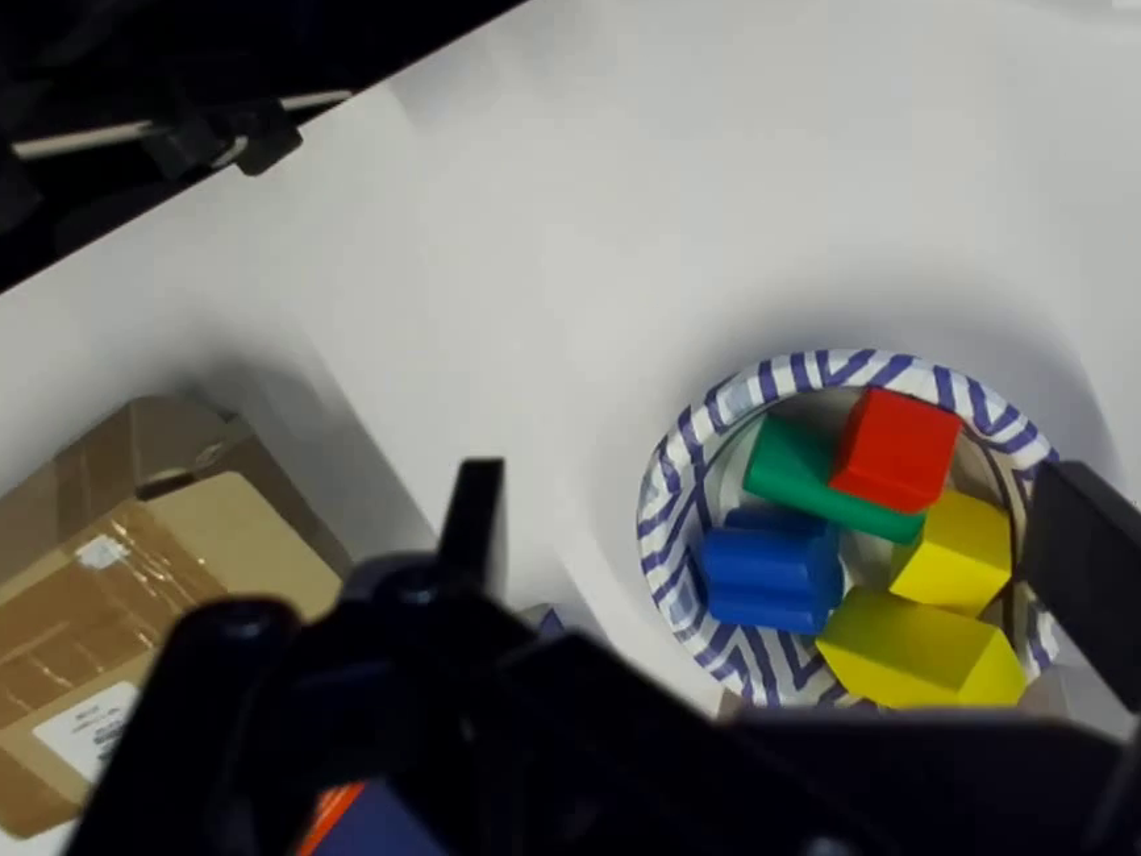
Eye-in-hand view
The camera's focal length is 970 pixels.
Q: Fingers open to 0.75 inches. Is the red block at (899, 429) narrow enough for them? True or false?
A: False.
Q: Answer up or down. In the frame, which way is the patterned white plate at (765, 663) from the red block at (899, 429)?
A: Down.
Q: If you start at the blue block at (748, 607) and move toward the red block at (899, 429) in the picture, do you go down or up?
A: Up.
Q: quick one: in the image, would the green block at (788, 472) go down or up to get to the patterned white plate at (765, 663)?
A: Down.
